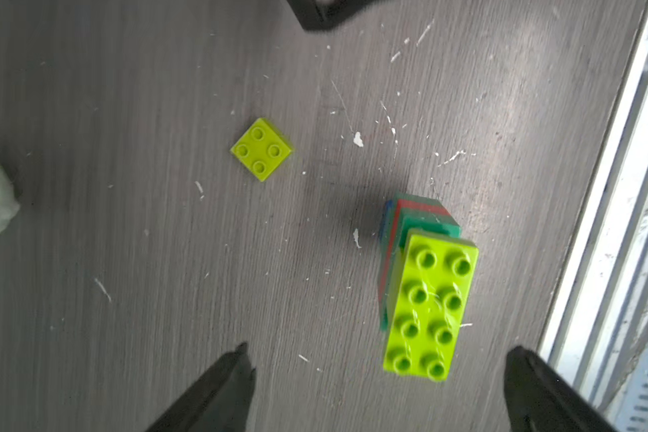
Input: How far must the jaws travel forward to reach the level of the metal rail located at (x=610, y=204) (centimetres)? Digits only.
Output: 17.5
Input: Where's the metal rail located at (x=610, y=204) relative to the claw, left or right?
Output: right
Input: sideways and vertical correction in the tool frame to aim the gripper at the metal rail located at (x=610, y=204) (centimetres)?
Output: 19.5 to the right, 5.2 down
